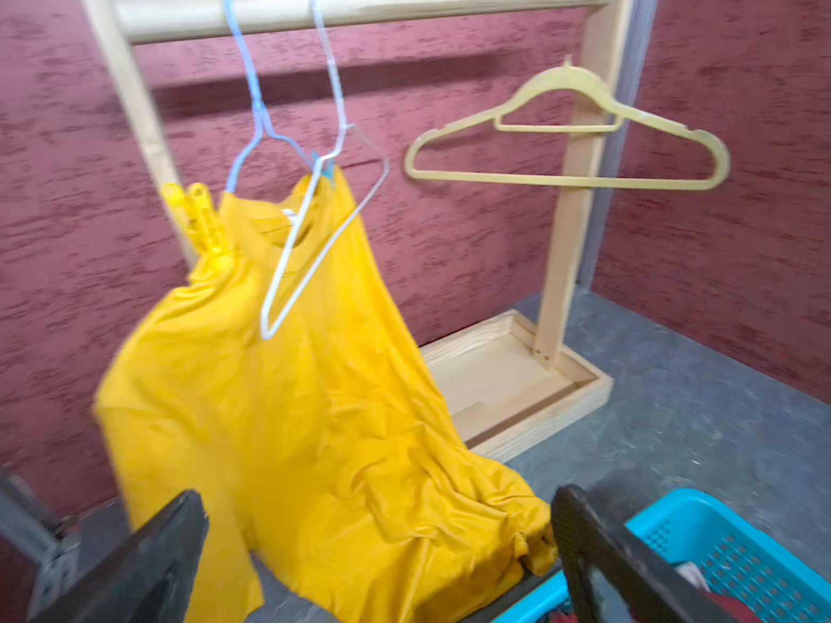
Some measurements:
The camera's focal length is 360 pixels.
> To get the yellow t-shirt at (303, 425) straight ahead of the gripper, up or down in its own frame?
down
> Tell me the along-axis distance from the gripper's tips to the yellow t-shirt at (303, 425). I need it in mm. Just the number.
230
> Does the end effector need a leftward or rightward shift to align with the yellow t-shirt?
left
